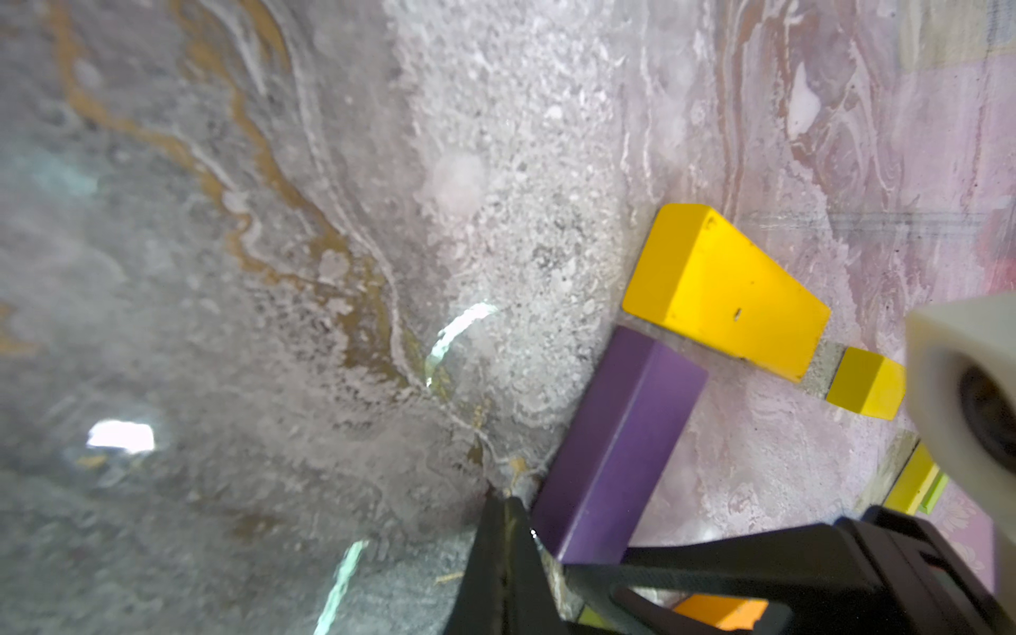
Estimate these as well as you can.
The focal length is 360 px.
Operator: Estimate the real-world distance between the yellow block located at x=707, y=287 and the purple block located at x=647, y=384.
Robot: around 2.9 cm
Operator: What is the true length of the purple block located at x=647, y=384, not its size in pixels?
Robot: around 5.9 cm
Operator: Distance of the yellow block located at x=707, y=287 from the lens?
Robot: around 9.3 cm
